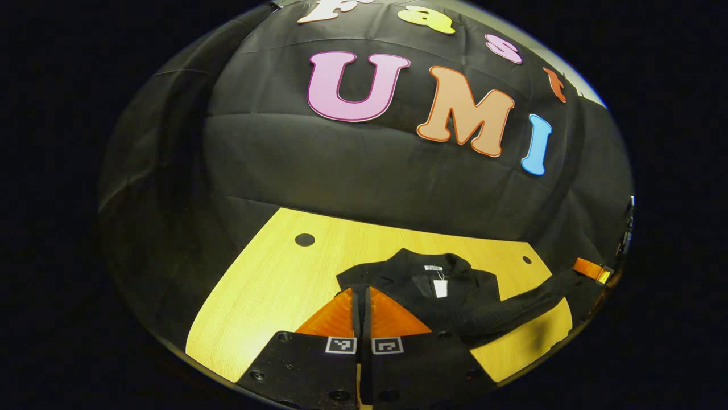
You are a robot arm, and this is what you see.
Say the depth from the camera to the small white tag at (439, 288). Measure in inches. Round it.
About 14in
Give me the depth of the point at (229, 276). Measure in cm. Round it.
About 28cm
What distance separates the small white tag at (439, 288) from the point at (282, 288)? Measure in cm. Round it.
About 33cm
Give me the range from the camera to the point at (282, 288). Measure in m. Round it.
About 0.30m
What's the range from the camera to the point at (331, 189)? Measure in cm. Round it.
About 57cm
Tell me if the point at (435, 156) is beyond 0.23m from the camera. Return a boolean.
True
